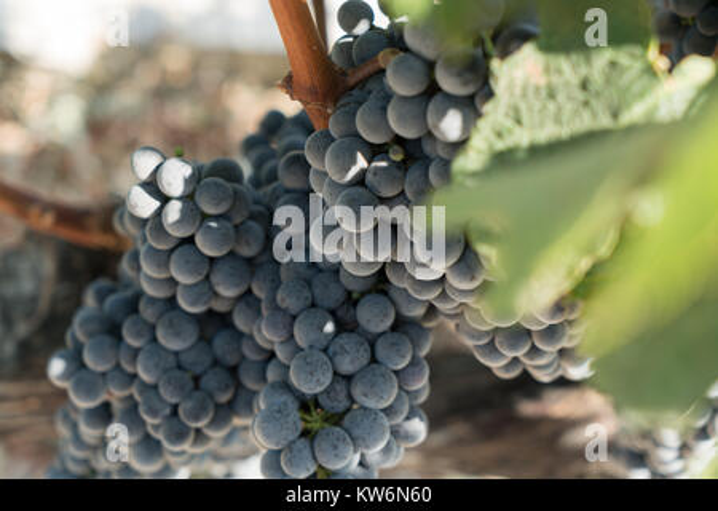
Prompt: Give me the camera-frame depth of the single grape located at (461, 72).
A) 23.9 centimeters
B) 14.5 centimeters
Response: A)

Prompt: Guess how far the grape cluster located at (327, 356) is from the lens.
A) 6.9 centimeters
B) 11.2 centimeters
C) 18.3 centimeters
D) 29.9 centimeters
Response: D)

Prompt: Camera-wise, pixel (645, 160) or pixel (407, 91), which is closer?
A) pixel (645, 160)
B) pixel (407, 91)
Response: A)

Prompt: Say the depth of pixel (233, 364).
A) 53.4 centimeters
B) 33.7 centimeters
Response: B)

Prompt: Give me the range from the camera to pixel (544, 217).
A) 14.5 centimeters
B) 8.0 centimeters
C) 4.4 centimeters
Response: A)

